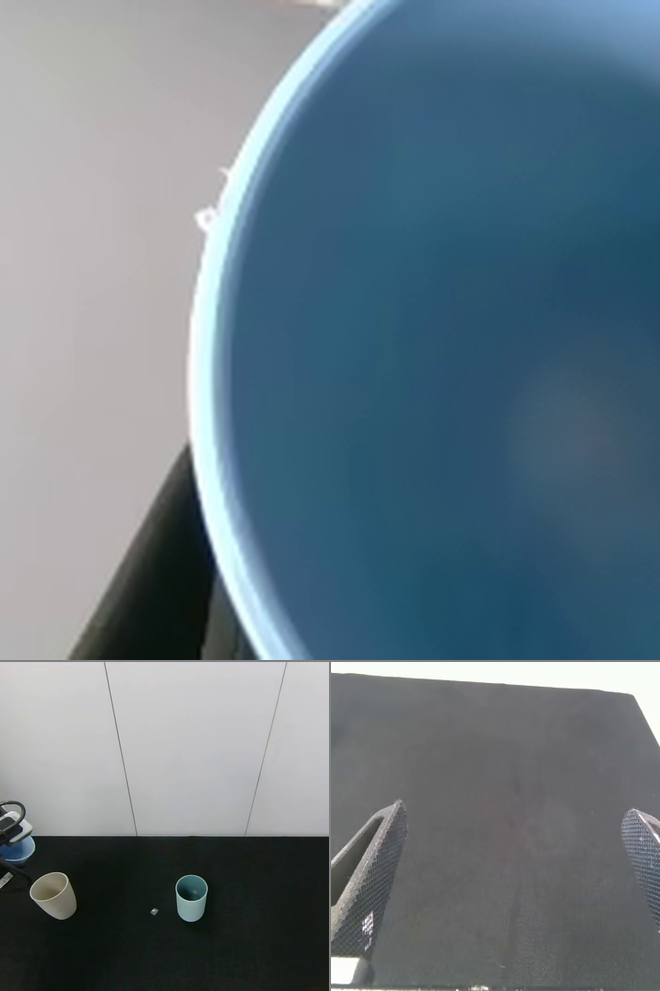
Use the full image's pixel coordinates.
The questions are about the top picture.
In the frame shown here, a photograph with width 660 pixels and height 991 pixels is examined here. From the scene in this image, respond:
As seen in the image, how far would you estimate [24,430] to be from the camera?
0.376m

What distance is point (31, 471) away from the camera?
37.3 cm

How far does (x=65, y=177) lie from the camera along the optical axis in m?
0.411

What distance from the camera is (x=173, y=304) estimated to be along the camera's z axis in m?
0.412

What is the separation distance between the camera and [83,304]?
398 millimetres

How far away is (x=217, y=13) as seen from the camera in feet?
1.532

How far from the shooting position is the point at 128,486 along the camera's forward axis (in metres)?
0.383

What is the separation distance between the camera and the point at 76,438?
1.251ft

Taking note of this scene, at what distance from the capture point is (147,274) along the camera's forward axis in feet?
1.351
